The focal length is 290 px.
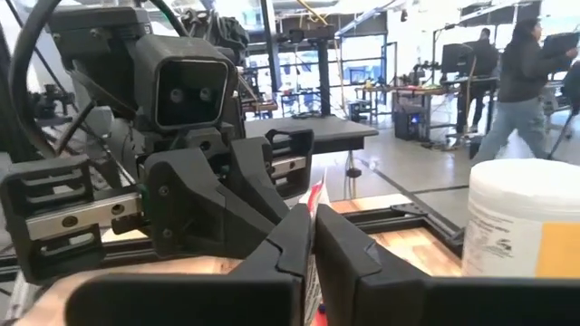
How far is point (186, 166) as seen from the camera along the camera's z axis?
15.0 centimetres

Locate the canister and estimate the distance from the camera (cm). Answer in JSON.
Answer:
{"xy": [524, 217], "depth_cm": 25.9}

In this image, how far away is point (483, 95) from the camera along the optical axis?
3917 mm

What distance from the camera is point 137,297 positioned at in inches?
1.33

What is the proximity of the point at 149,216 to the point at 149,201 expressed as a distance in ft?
0.035

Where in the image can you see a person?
(520, 73)

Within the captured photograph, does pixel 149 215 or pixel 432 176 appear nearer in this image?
pixel 149 215

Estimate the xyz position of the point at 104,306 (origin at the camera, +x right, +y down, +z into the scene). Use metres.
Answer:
(-0.021, 0.017, 0.034)

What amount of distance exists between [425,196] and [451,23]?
338.1cm

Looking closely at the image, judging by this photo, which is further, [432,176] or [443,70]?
[443,70]

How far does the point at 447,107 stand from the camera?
4.440 m

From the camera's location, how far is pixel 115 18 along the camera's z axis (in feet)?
0.625

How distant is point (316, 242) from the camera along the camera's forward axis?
0.098 metres

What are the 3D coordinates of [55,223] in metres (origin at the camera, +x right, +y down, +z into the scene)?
(-0.106, 0.027, 0.133)

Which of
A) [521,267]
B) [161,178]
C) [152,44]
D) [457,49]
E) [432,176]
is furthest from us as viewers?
[457,49]

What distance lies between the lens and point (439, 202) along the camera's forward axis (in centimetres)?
265.2

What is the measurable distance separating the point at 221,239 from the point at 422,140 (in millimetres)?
4975

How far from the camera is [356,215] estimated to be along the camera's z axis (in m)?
0.657

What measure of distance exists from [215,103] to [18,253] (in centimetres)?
12.2
